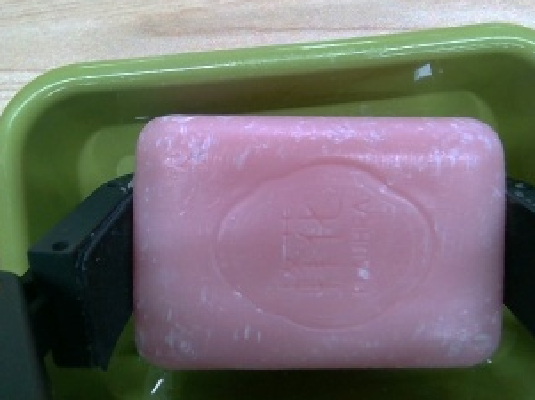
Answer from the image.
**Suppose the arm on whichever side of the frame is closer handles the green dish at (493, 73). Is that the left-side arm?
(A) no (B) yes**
(A)

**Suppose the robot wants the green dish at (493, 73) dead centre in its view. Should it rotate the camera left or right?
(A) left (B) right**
(B)

